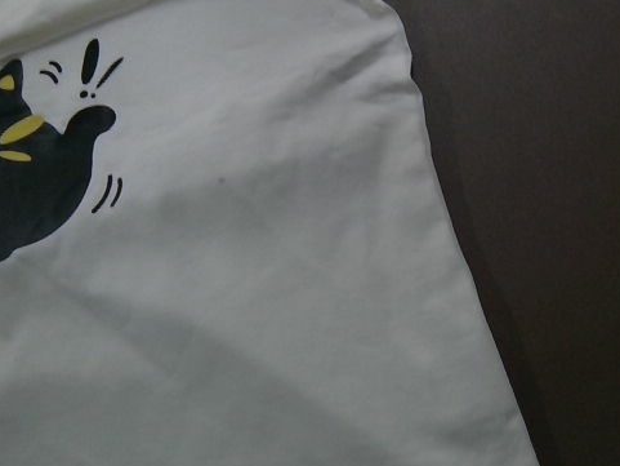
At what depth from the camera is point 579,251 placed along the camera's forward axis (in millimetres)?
245

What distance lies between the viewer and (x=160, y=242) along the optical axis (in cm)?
29.1

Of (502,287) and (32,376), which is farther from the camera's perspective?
(32,376)

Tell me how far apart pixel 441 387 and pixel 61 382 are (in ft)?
0.588

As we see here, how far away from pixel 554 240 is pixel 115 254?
0.204 meters

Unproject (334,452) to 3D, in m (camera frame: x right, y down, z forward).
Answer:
(0.010, 0.092, 0.256)

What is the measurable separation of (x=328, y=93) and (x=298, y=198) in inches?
2.10

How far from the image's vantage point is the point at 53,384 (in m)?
0.294

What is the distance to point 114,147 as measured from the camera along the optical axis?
0.308m

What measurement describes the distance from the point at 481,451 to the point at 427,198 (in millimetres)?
106

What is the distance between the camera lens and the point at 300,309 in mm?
270

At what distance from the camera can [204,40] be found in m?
0.310

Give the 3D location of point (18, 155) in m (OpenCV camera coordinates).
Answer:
(-0.156, -0.042, 0.324)

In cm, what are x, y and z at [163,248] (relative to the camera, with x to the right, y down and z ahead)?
(-7.1, 0.7, 29.0)

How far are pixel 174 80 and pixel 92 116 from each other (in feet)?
0.160

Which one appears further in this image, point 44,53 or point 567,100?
point 44,53

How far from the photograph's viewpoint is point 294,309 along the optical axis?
10.66 inches

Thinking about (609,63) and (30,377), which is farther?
(30,377)

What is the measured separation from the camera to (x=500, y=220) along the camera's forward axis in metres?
0.256

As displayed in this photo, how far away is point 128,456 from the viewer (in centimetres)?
27.9

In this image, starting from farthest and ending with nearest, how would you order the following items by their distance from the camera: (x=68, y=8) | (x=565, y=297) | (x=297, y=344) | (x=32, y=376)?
(x=68, y=8) → (x=32, y=376) → (x=297, y=344) → (x=565, y=297)

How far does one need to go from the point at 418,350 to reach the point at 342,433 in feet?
0.156

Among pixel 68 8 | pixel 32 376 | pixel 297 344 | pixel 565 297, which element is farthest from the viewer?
pixel 68 8
